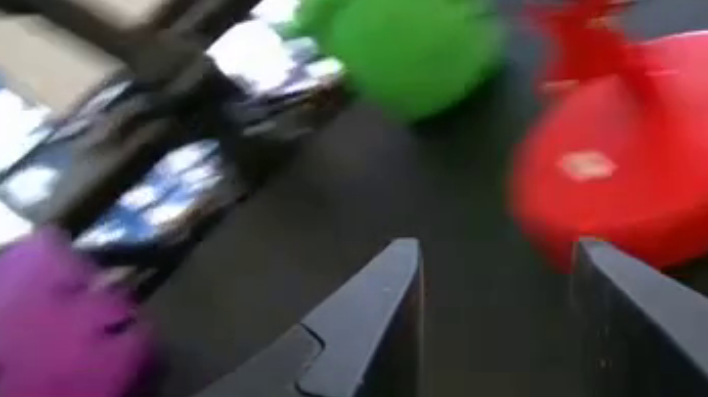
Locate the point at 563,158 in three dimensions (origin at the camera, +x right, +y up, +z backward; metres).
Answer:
(0.113, 0.021, -0.343)

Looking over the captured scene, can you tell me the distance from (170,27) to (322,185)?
697 mm

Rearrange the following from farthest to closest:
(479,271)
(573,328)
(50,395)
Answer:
1. (50,395)
2. (479,271)
3. (573,328)

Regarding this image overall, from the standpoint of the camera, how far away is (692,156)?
27.7 centimetres

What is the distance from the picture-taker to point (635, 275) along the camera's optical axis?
0.09m

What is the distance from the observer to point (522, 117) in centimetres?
45.7

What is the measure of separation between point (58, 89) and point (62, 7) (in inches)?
126.90

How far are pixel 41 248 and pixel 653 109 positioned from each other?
48.2 centimetres

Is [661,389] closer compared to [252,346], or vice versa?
[661,389]

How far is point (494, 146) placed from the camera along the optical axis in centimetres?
45.6

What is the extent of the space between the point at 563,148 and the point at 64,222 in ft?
3.26

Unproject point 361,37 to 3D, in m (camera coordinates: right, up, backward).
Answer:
(0.006, 0.117, -0.479)

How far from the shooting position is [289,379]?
6.3 centimetres

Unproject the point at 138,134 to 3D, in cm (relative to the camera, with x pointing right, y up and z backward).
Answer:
(-36.0, 11.2, -117.7)

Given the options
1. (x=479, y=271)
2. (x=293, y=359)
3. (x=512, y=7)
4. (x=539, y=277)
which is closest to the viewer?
(x=293, y=359)

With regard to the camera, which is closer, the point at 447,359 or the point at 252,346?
the point at 447,359

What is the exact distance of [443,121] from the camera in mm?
538

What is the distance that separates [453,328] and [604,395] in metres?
0.27

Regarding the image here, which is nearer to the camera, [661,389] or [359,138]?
[661,389]

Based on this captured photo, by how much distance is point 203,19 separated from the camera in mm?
1105

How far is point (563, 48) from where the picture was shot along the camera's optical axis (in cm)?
31.0

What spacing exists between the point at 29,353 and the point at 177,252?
215mm

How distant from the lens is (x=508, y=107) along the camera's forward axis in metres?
0.48
